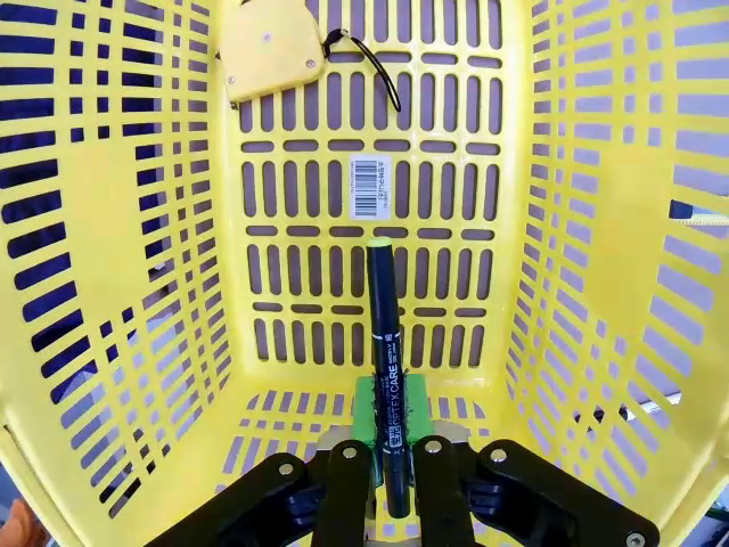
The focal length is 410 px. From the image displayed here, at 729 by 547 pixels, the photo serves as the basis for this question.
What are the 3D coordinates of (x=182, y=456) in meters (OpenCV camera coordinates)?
(-0.111, 0.096, 0.215)

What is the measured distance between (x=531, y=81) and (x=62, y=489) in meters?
0.32

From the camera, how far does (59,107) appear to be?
110 mm

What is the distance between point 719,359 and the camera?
0.09 m

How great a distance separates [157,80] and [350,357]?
0.707ft

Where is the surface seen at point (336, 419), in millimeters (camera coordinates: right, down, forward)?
(-22, 83, 263)

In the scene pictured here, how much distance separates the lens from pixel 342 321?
0.28m

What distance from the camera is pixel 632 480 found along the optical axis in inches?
5.13

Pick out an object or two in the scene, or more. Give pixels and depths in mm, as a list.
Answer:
- yellow tape measure [270,51]: 201 mm
- thin black pen [384,353]: 128 mm
- basket floor [309,217]: 254 mm

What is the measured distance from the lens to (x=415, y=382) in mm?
144

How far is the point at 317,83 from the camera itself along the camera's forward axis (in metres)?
0.22

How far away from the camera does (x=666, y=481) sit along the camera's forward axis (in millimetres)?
110

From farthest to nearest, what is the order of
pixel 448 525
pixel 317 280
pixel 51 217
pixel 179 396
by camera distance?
pixel 317 280, pixel 179 396, pixel 51 217, pixel 448 525

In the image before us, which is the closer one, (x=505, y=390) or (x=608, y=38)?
(x=608, y=38)

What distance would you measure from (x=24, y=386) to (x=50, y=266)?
0.05 metres

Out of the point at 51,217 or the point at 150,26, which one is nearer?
the point at 51,217

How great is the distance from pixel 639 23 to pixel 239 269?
0.866 feet

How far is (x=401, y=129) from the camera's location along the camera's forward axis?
0.761 feet
